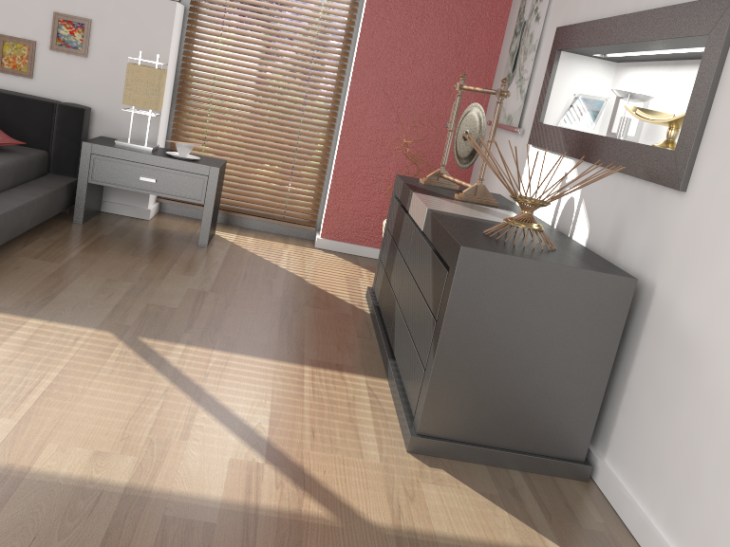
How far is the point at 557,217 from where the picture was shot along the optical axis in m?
3.28

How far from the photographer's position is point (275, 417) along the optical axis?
242cm

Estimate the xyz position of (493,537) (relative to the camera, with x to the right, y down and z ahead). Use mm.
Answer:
(305, 629, 1996)

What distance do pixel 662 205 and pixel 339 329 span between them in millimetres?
1453

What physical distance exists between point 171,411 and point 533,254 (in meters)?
1.10

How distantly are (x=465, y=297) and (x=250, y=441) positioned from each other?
700 mm

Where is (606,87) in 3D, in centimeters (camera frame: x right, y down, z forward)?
(104, -80, 370)

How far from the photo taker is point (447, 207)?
304 centimetres

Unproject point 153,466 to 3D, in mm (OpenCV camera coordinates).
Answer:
(-506, 463, 1985)

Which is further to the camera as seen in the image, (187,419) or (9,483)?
(187,419)

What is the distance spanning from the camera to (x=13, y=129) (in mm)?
4447

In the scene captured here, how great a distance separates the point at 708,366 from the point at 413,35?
3212 millimetres

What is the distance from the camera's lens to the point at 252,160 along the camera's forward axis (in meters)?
5.02

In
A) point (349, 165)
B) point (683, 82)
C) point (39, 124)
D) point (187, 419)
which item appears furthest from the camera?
point (349, 165)

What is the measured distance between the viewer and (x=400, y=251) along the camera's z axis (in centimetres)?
339

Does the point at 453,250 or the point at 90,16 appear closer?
the point at 453,250

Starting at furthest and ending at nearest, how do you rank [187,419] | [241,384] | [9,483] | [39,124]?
1. [39,124]
2. [241,384]
3. [187,419]
4. [9,483]

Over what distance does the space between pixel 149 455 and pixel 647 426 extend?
1291mm

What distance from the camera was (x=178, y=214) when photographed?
5.10 m

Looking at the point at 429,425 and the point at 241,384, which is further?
the point at 241,384

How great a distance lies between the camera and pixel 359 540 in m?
1.85

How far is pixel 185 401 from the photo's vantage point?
7.87 feet

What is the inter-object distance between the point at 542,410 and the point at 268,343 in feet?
3.59
